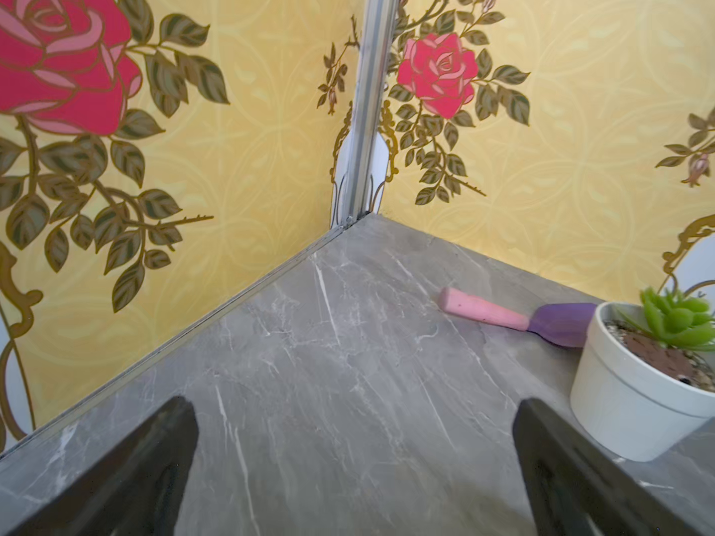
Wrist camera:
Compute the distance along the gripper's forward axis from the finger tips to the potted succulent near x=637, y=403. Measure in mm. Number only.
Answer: 102
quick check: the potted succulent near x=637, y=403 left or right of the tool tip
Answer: right
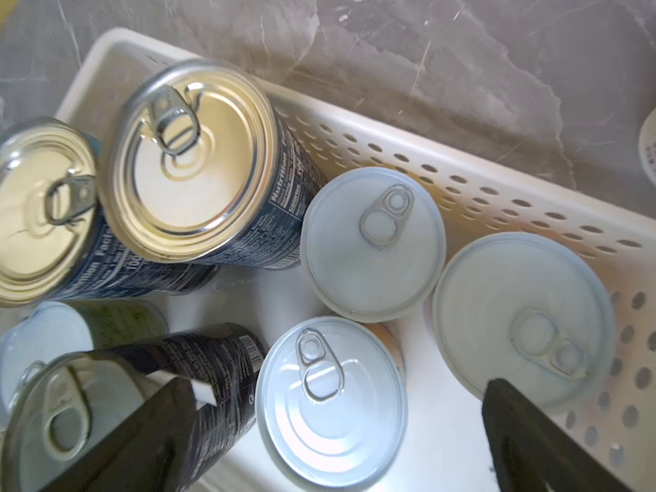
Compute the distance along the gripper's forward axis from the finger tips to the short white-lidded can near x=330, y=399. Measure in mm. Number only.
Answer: 36
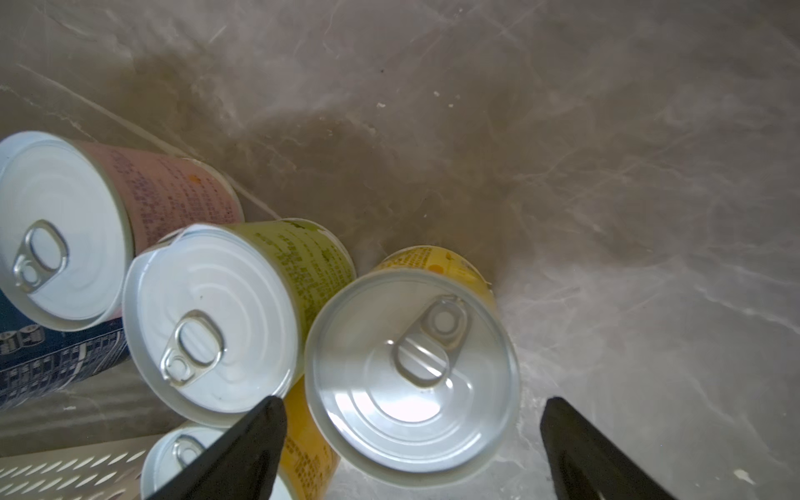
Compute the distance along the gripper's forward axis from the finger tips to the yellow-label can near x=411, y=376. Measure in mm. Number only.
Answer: 9
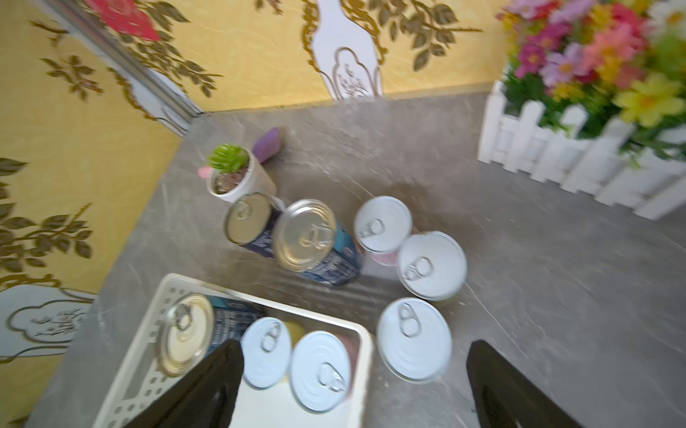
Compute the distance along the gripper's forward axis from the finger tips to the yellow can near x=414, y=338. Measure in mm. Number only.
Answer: 112
